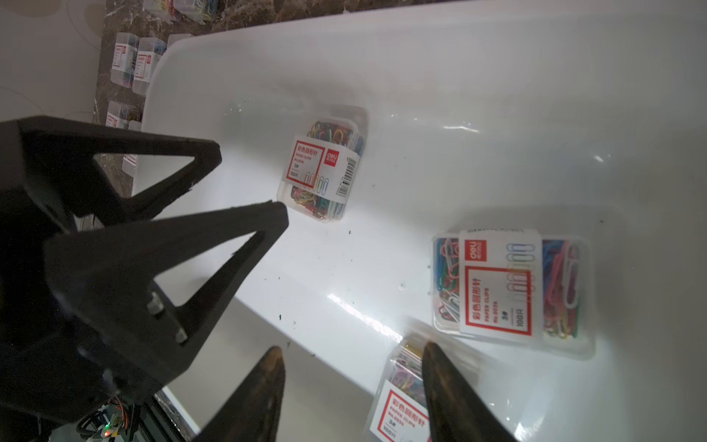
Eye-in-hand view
Operator: What up/down adjustment of the end effector, in its own frame, centers it on the label at (322,164) (cm)?
Robot: Up: 4.3 cm.
Operator: What up/down adjustment of the end effector, in its own frame, centers it on the large shallow white plastic tray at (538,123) (cm)?
Robot: Up: 7.2 cm.
Operator: Does reaching the label at (322,164) mean moving the hand left or right?
Robot: Left.
Operator: Is the large shallow white plastic tray beyond where the jaws end up after a 12 cm advance along their pointing direction? Return a boolean.
Robot: False
Operator: Relative to where the hand is now, is the large shallow white plastic tray left or right?
Robot: Right.
Operator: depth of the label at (322,164)
Use cm.
Robot: Around 17.3 cm.
